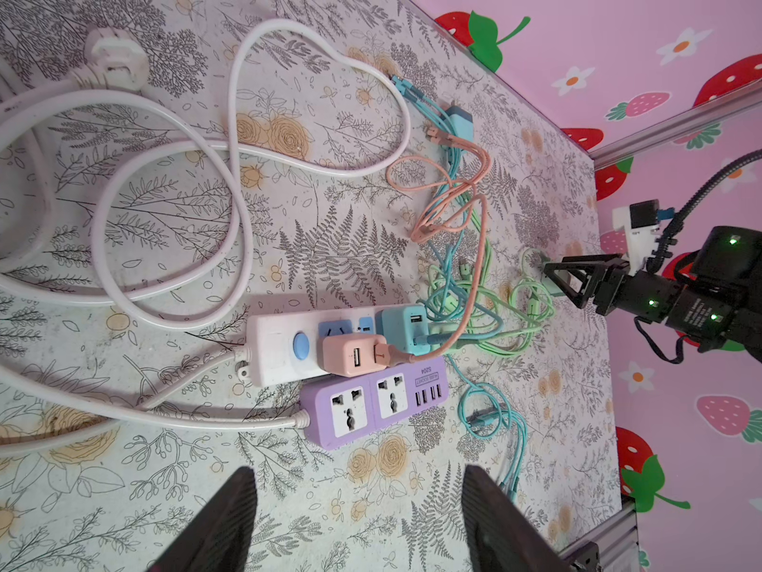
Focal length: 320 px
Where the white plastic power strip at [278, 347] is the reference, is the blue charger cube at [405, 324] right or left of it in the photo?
Right

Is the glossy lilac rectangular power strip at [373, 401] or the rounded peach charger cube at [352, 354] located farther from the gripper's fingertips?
The glossy lilac rectangular power strip

